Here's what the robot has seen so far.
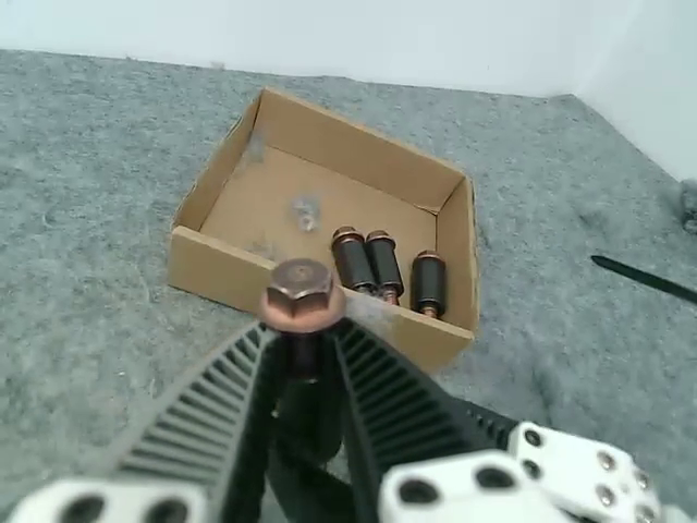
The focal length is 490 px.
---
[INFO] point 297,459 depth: 136 mm
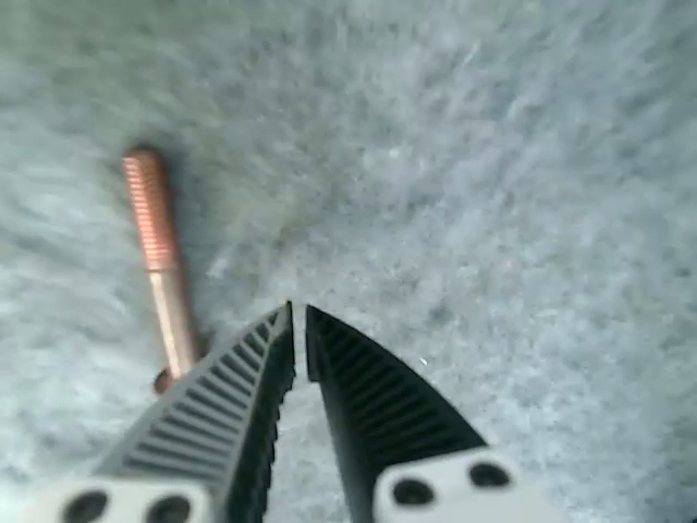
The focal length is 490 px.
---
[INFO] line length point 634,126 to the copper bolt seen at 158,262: 121 mm
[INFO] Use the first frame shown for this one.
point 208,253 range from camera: 290 mm
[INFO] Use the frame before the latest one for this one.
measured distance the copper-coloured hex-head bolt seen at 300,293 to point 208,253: 183 mm
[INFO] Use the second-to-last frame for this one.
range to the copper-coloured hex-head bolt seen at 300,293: 120 mm
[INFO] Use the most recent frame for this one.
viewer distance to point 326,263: 134 mm
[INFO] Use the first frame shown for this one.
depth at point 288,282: 124 mm
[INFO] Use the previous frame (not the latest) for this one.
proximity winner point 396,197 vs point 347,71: point 396,197
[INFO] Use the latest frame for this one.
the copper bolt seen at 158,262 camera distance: 131 mm
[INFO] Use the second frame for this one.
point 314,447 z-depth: 165 mm
